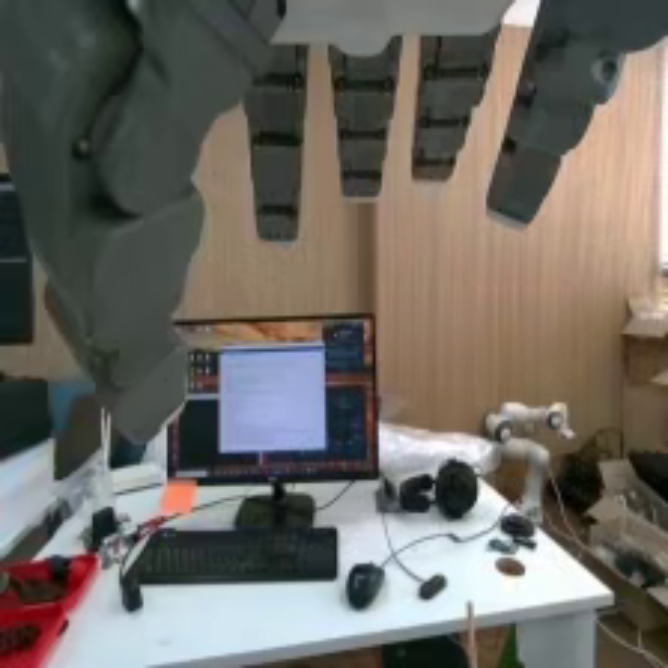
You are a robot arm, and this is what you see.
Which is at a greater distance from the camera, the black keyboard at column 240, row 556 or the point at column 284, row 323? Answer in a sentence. Looking at the black keyboard at column 240, row 556 and the point at column 284, row 323, the one further back is the point at column 284, row 323.
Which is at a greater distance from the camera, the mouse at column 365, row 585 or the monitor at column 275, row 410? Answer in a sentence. Looking at the mouse at column 365, row 585 and the monitor at column 275, row 410, the one further back is the monitor.
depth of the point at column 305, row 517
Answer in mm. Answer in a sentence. From where the picture was taken, the point at column 305, row 517 is about 1026 mm away.
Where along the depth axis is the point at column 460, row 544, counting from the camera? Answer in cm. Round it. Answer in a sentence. From where the picture was taken, the point at column 460, row 544 is about 92 cm away.
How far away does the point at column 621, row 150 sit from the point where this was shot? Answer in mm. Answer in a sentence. The point at column 621, row 150 lies at roughly 2920 mm from the camera.
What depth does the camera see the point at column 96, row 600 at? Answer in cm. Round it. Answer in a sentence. The point at column 96, row 600 is at a depth of 78 cm.
